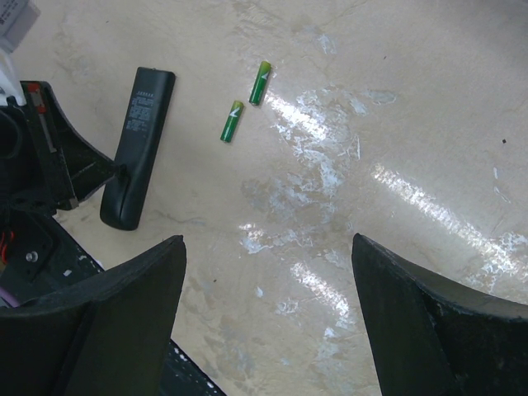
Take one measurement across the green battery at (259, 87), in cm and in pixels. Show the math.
Physical size: about 4.4 cm
Edges: (254, 104), (267, 62)
Size in pixels = sqrt((267 - 254)^2 + (104 - 62)^2) = 44 px
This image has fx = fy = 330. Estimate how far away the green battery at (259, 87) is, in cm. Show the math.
Distance from the camera = focal length * physical size / size in pixels = 330 * 4.4 / 44 = 33.0 cm
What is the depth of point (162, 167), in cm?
36.4
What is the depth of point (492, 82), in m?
0.272
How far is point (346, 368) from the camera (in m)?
0.298
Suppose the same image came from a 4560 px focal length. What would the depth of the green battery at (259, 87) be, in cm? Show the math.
Distance from the camera = focal length * physical size / size in pixels = 4560 * 4.4 / 44 = 456.0 cm
